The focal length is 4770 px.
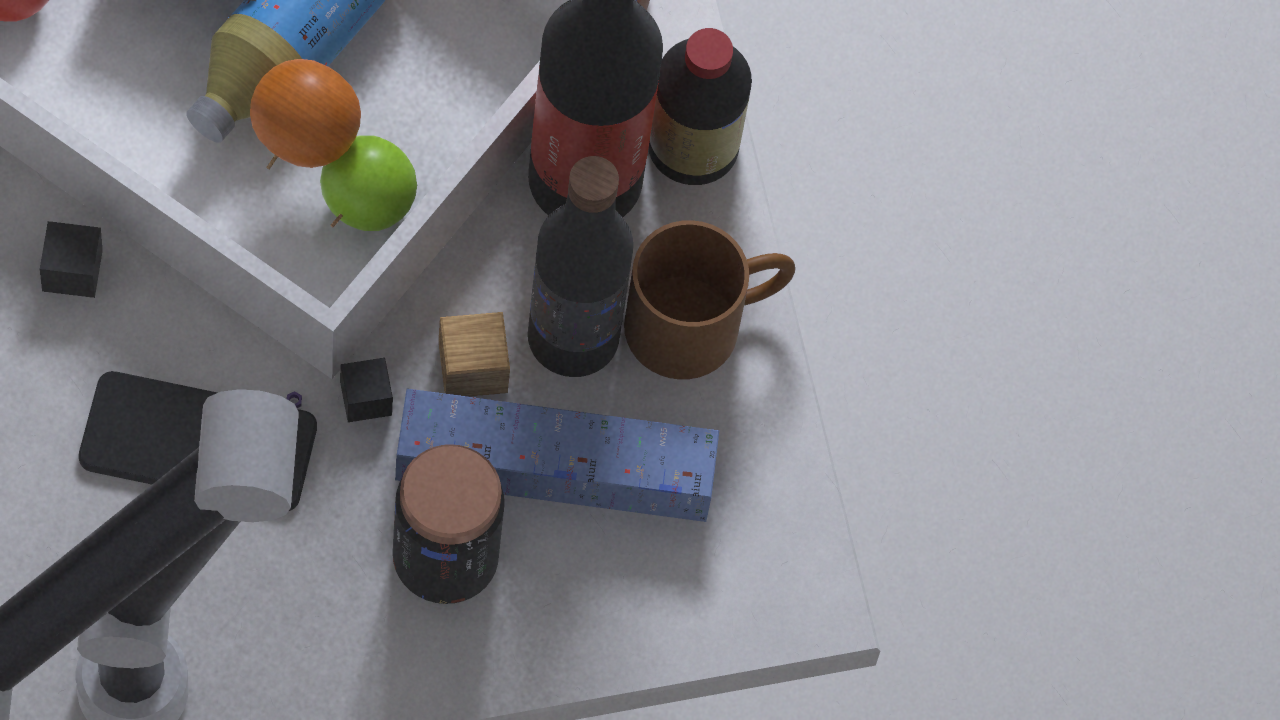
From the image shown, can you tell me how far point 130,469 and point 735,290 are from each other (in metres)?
0.406

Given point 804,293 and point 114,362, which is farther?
point 804,293

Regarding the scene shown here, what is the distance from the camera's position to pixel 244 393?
2.616 meters

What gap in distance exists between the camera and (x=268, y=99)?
3.039 m

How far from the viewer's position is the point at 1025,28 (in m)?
4.102

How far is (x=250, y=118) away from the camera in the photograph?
10.328 ft

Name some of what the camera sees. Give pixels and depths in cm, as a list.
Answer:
- block (474,354): 304.8 cm

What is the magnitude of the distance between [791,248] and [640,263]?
3.130 ft

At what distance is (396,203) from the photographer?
10.100ft

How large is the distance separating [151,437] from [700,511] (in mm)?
354

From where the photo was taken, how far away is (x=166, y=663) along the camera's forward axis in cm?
295.5

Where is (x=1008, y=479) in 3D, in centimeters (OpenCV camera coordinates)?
(30.3, 9.8, 392.8)

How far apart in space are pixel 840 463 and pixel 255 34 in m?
0.973

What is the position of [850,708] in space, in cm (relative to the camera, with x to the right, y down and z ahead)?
(16.9, 28.0, 383.7)

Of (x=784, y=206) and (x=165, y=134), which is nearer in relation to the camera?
(x=165, y=134)

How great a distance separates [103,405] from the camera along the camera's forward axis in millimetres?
3052

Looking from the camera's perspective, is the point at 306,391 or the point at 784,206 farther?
the point at 784,206

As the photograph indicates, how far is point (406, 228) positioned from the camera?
304.3cm
